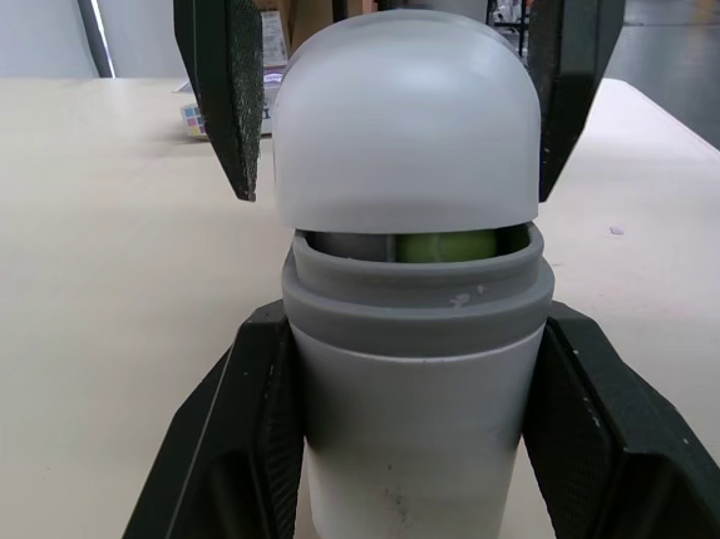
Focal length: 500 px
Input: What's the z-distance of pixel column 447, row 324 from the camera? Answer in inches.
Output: Around 2.4 inches.
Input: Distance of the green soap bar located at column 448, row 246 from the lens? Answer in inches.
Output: Its depth is about 2.6 inches.
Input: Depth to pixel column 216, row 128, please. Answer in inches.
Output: The camera is 3.8 inches from pixel column 216, row 128.
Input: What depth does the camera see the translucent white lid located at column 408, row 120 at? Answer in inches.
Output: The depth is 2.5 inches.
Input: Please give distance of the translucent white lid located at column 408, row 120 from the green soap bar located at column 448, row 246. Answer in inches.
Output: Roughly 0.7 inches.
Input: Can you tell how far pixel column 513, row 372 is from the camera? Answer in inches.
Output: 2.7 inches or so.
